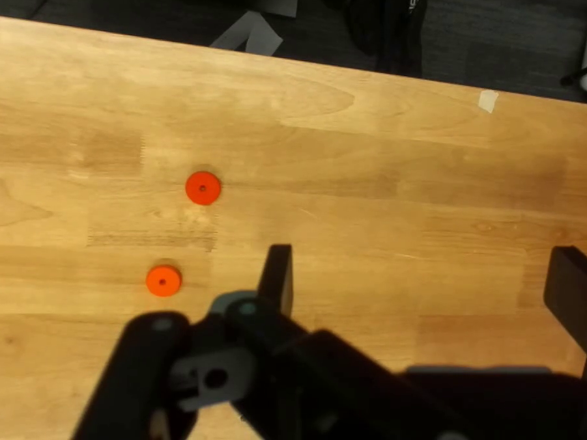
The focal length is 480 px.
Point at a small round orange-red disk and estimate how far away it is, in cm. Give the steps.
Position in the image: (201, 183)
Opposite edges: (185, 188), (221, 188)
Span in the image = 221 - 185 = 36 px
Actual span ~ 3.8 cm
Depth = focal length * actual span / span in the image = 480 * 3.8 / 36 = 50.7 cm
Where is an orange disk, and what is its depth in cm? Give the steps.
Position in the image: (163, 278)
Opposite edges: (146, 281), (180, 281)
Span in the image = 180 - 146 = 34 px
Actual span ~ 3.6 cm
Depth = focal length * actual span / span in the image = 480 * 3.6 / 34 = 50.8 cm
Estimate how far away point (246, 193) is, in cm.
54.1
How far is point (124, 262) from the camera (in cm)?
52.7
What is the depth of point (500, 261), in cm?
64.1
